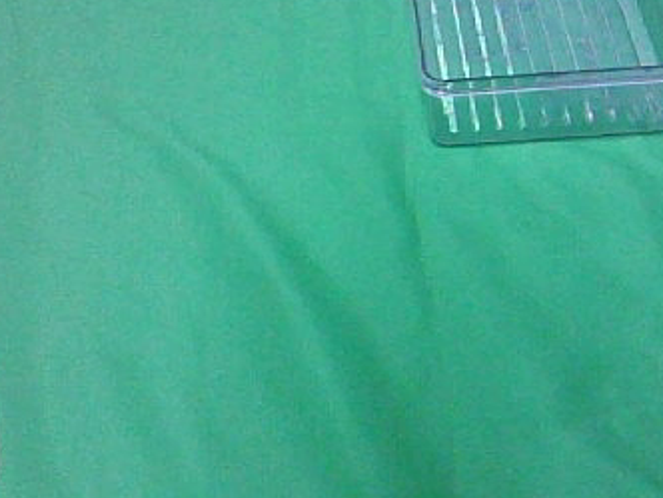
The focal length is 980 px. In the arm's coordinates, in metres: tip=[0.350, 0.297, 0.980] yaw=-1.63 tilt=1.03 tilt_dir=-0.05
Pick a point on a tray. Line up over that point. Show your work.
Tray: at (562, 107)
Where the gripper would land: below the picture
Gap right in the picture ≈ 0.087 m
Gap up in the picture ≈ 0.243 m
Picture right, in the arm's axes = (cos(yaw), sin(yaw)) = (cos(-1.63), sin(-1.63)) = (-0.059, -0.998)
Picture up, in the arm's axes = (-sin(yaw), cos(yaw)) = (0.998, -0.059)
Move = gap right * picture right + gap up * picture up = 0.087 * (-0.059, -0.998) + 0.243 * (0.998, -0.059) = (0.237, -0.101) m
Target = tip + move = (0.350, 0.297) + (0.237, -0.101) = (0.587, 0.196) m
Distance to move = sqrt(0.237^2 + (-0.101)^2) = 0.258 m
Lined up to begin with (within 0.02 m)? 0.258 >= 0.02, so no
